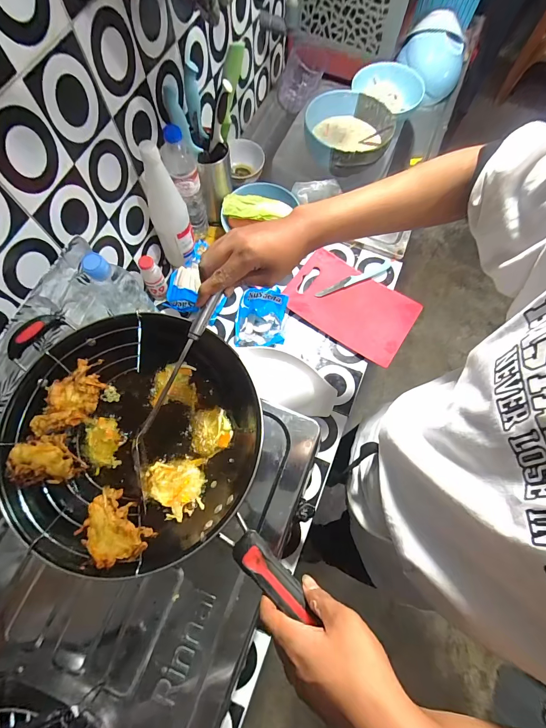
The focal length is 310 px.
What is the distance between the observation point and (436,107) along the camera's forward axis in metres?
0.969

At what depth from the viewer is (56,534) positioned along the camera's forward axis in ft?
1.112

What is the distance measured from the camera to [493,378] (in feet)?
0.891

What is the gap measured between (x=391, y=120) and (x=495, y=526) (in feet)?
2.885

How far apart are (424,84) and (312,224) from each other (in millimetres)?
879

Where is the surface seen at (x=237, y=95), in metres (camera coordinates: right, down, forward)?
(-0.088, -0.643, 0.787)

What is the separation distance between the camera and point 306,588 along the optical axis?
0.299 m

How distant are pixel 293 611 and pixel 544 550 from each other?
221 millimetres

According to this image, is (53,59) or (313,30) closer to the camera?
(53,59)

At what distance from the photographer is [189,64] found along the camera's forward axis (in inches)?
21.34

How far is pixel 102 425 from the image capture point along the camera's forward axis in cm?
44.8

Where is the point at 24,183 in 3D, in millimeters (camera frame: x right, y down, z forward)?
(-304, -218, 391)

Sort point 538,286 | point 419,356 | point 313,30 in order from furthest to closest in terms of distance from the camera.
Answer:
1. point 419,356
2. point 313,30
3. point 538,286

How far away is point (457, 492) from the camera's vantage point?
0.899ft

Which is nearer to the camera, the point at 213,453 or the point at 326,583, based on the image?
the point at 213,453

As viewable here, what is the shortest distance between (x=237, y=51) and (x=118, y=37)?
1.130ft

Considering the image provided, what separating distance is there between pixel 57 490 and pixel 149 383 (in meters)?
0.177

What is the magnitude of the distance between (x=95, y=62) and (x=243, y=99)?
1.669 ft

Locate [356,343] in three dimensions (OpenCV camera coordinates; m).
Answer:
(0.179, -0.041, 0.682)

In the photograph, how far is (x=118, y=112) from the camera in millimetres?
480

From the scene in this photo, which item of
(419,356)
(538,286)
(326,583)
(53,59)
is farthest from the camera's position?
(419,356)

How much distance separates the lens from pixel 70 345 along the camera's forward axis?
41.6 centimetres

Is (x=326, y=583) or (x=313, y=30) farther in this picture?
(x=326, y=583)
